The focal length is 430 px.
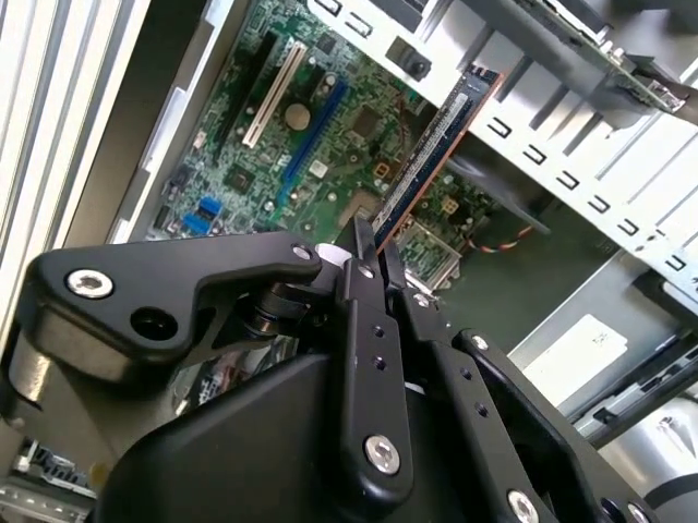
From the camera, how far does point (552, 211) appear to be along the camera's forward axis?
23.8 centimetres

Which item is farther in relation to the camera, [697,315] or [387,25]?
[697,315]

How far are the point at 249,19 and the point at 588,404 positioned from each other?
0.37 metres

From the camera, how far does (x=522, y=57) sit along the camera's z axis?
13.13 inches

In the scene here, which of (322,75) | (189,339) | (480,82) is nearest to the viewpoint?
(189,339)

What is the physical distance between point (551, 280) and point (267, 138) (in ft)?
0.79

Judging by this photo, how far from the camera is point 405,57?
18.1 cm

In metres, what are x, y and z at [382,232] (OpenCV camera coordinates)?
(0.012, -0.009, 0.145)

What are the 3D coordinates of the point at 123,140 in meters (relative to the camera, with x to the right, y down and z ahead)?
(-0.106, -0.057, 0.203)

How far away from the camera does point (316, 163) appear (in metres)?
0.36

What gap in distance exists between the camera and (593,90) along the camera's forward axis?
34.1cm

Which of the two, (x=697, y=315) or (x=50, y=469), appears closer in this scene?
(x=697, y=315)

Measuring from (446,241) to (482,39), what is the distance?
166mm

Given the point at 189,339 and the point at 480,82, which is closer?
the point at 189,339

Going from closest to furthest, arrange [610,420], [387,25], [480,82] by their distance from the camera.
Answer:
[480,82] → [387,25] → [610,420]

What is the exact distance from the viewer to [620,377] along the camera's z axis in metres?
0.28

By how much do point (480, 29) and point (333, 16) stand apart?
0.652ft

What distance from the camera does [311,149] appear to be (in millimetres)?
359

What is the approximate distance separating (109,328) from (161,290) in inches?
0.50

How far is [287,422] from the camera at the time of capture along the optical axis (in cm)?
6.9

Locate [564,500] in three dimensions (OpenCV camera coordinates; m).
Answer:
(0.041, 0.045, 0.081)

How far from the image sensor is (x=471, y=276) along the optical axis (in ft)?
1.20

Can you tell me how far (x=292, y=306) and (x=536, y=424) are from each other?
0.06 m
